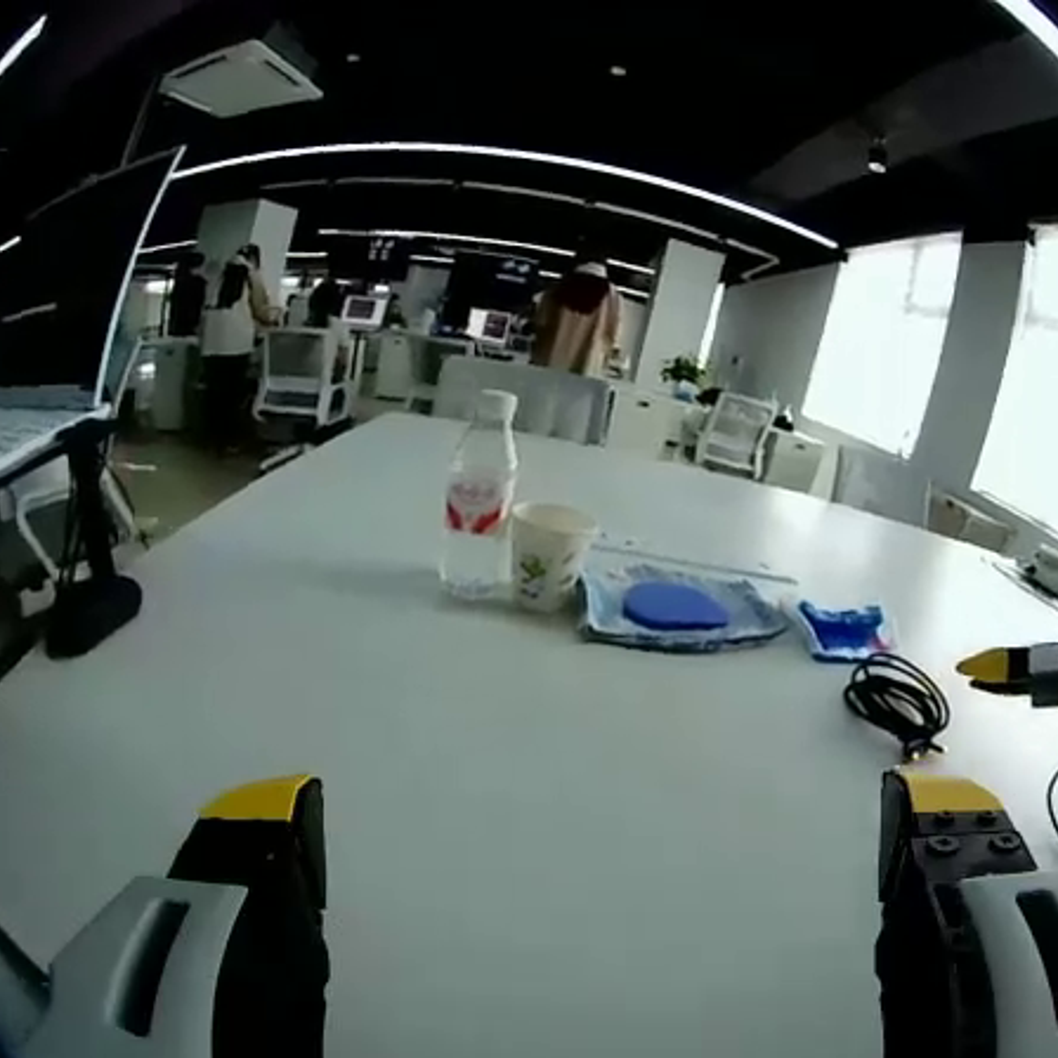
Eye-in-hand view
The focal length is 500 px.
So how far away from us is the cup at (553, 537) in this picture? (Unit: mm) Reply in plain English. The cup at (553, 537) sits 399 millimetres from the camera.
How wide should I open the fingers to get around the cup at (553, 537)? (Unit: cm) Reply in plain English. The cup at (553, 537) measures 5.9 centimetres across.
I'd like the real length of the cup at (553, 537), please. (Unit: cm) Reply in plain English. The estimate for the length of the cup at (553, 537) is 9.5 centimetres.
